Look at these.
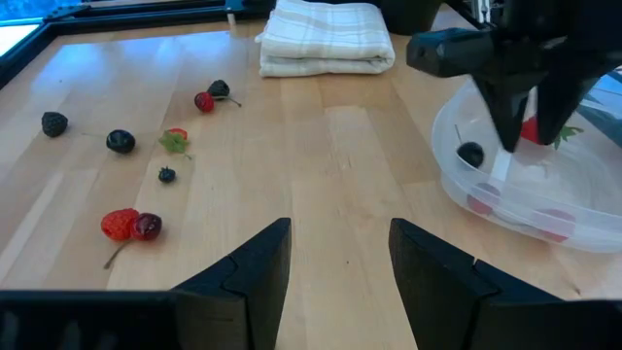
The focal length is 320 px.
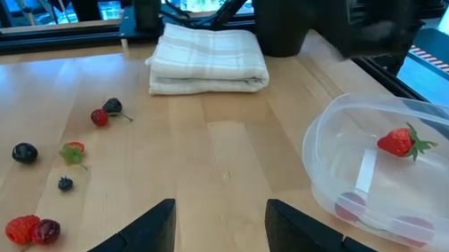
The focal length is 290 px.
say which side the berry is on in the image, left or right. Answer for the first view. left
